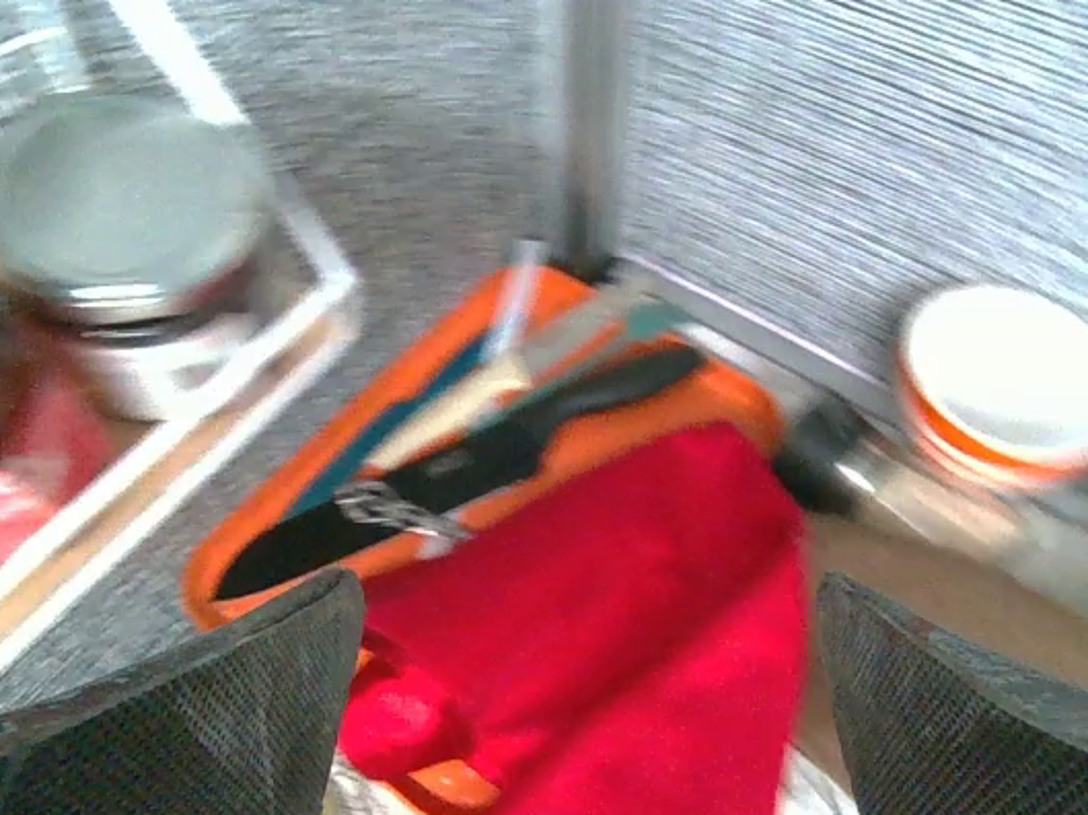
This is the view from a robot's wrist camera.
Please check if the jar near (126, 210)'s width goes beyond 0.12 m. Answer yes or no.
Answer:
no
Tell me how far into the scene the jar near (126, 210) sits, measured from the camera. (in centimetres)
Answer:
19.2 cm
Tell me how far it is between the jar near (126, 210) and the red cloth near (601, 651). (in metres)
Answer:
0.254 m
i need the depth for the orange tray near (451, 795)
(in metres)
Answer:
0.377 m
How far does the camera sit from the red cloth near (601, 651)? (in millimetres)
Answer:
369 mm
